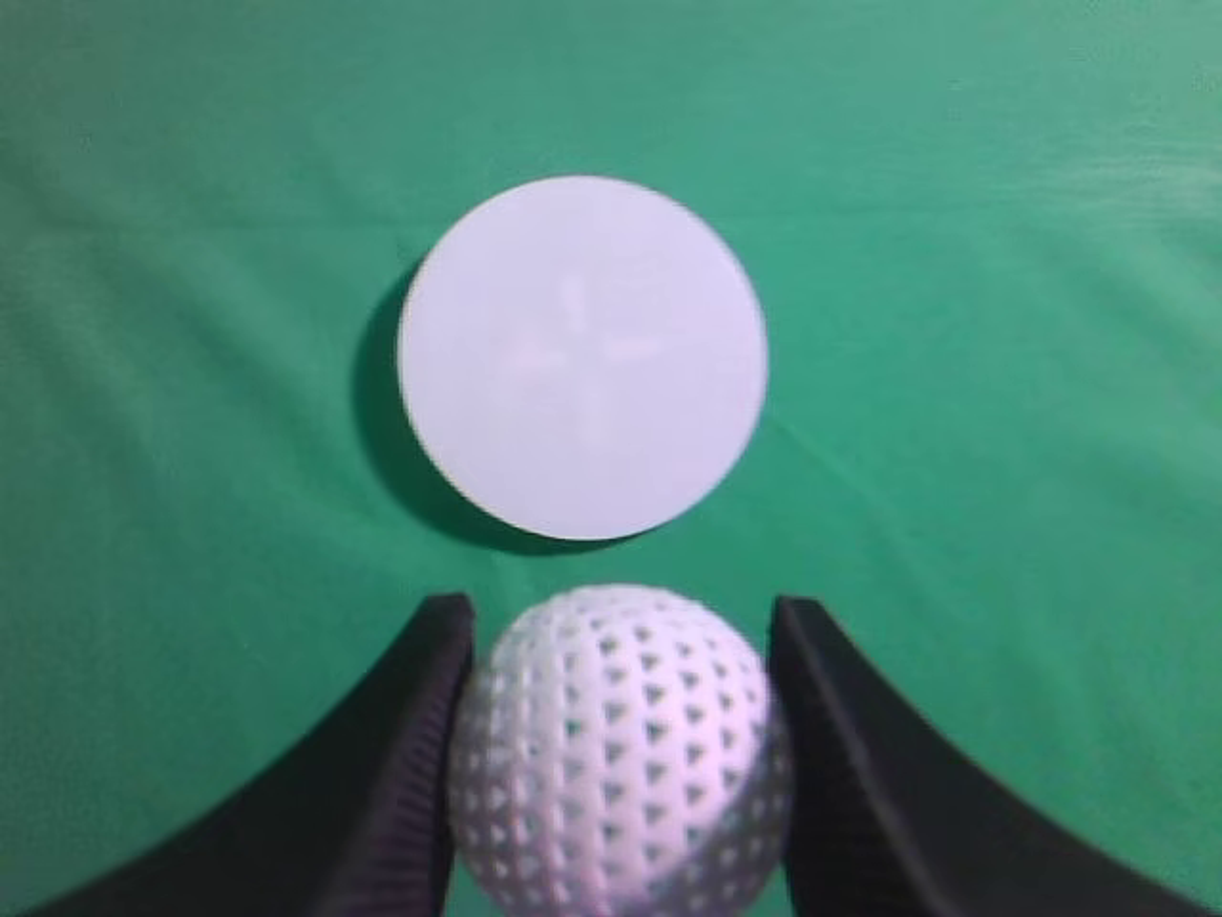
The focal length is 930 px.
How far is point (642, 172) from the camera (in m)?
0.33
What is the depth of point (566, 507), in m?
0.30
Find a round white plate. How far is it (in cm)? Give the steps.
Location: (583, 356)
Endpoints: (452, 227), (713, 488)
Span in the image = √((713 − 452)² + (488 − 227)²) = 369 px
Real span ≈ 12.6 cm
Distance from the camera = focal length × real span / span in the image = 930 × 12.6 / 369 = 31.8 cm
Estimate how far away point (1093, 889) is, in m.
0.06
